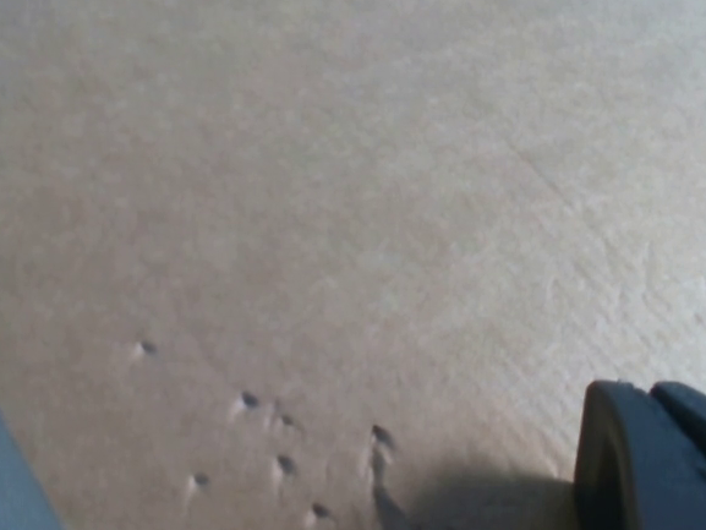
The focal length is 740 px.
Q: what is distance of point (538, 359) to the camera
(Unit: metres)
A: It's roughly 0.136 m from the lens.
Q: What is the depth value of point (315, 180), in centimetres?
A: Maybe 14.4 cm.
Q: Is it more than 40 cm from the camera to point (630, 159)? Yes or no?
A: no
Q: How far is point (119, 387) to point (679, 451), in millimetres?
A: approx 76 mm
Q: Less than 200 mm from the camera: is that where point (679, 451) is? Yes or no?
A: yes
